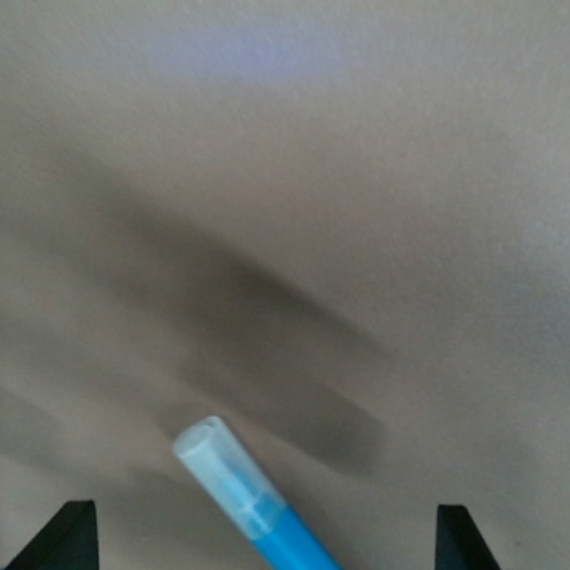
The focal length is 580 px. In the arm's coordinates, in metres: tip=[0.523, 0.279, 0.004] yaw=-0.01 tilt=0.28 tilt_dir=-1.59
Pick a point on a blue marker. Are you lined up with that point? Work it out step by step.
Blue marker: at (207, 447)
Where the gripper would land: (274, 506)
Error right in the picture ≈ -0.018 m
Error up in the picture ≈ 0.020 m
Picture right, in the arm's axes = (cos(yaw), sin(yaw)) = (cos(-0.01), sin(-0.01)) = (1.000, -0.010)
Picture up, in the arm's axes = (-sin(yaw), cos(yaw)) = (0.010, 1.000)
Move = error right × picture right + error up × picture up = -0.018 × (1.000, -0.010) + 0.020 × (0.010, 1.000) = (-0.018, 0.020) m
Goal = tip + move = (0.523, 0.279) + (-0.018, 0.020) = (0.505, 0.299) m
Distance to move = √((-0.018)² + 0.020²) = 0.027 m
Lined up (within 0.02 m)? 0.027 ≥ 0.02, so no
